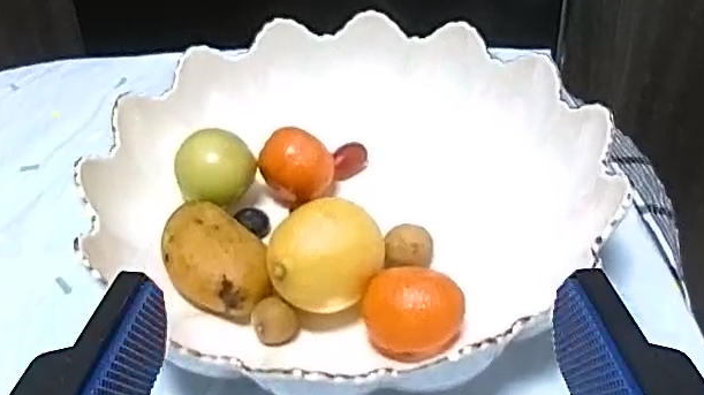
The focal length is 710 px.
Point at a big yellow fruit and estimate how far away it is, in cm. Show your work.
Location: (325, 253)
Opposite edges: (283, 298), (367, 214)
Apparent size = sqrt((367 - 283)^2 + (298 - 214)^2) = 119 px
Actual size: about 5.5 cm
Distance = focal length * actual size / apparent size = 710 * 5.5 / 119 = 32.8 cm
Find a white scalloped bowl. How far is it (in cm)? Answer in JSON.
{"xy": [478, 150], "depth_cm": 43.0}
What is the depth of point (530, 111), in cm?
41.6
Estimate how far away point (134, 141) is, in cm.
39.5
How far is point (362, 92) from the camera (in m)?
0.466
